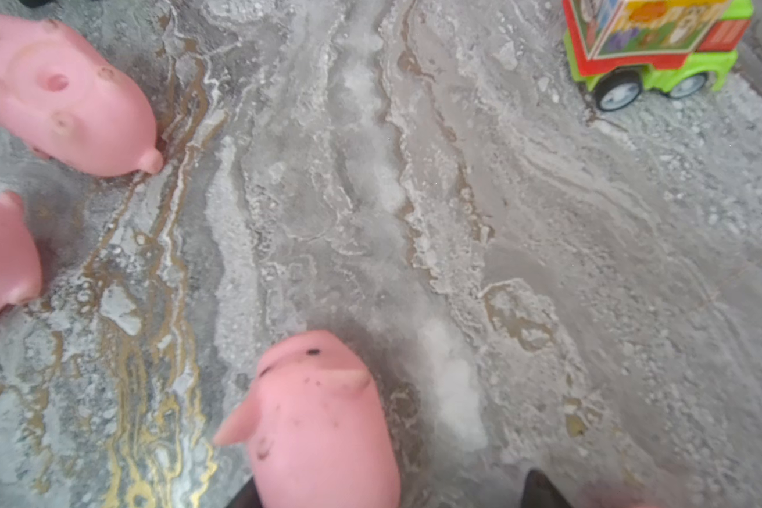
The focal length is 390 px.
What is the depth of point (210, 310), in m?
0.113
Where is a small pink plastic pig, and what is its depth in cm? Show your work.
Pixel: (308, 424)
Edge pixels: (262, 503), (386, 424)
Size in the image = √((386 - 262)² + (503 - 424)²) = 147 px
Real size ≈ 2.9 cm
Depth = focal length × real size / size in the image = 390 × 2.9 / 147 = 7.7 cm
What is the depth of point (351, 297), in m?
0.113
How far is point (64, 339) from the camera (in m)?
0.111
